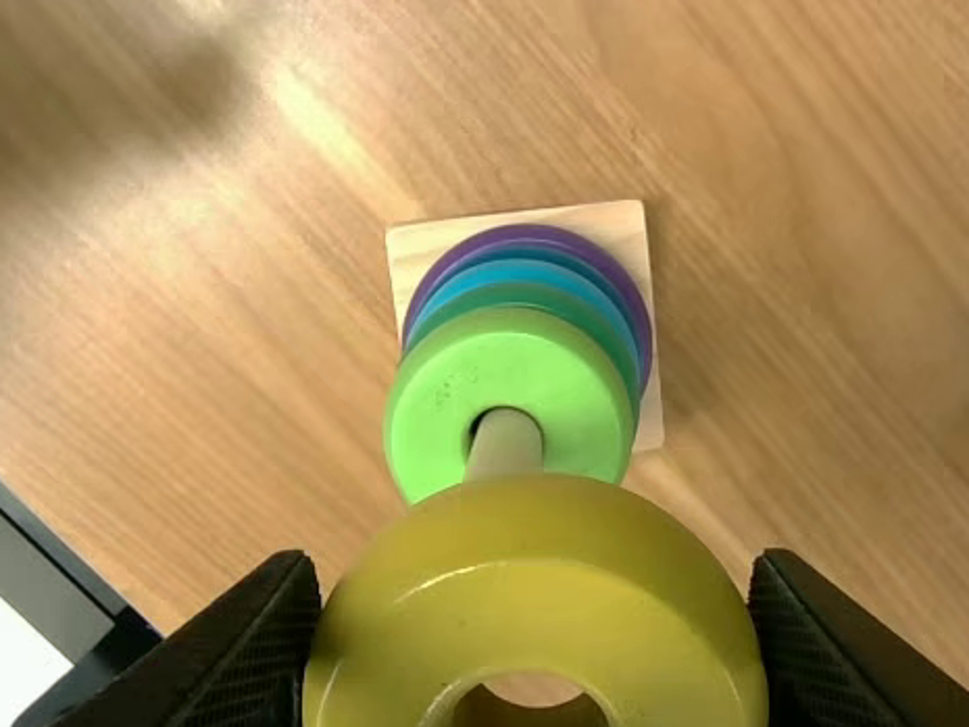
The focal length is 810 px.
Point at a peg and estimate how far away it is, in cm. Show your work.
Pixel: (503, 446)
Opposite edges: (471, 445), (542, 445)
Size in the image = 542 − 471 = 71 px
Actual size ≈ 1.4 cm
Depth = focal length × actual size ÷ size in the image = 810 × 1.4 ÷ 71 = 16.0 cm
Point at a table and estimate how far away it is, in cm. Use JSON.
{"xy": [836, 113], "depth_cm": 26.9}
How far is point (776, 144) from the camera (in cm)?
27.1
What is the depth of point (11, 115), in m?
0.274
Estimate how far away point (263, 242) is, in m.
0.280
